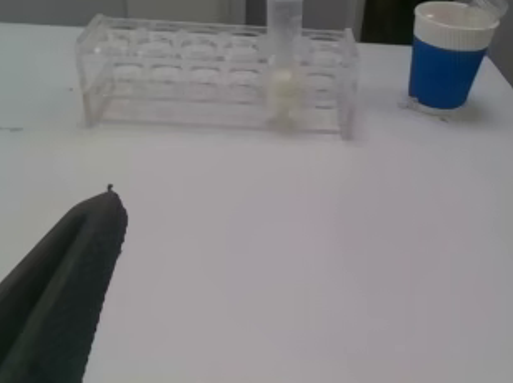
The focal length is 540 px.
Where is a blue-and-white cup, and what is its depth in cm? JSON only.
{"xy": [457, 25], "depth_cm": 51.5}
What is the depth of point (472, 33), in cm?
48.1
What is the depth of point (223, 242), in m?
0.372
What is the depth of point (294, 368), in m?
0.296
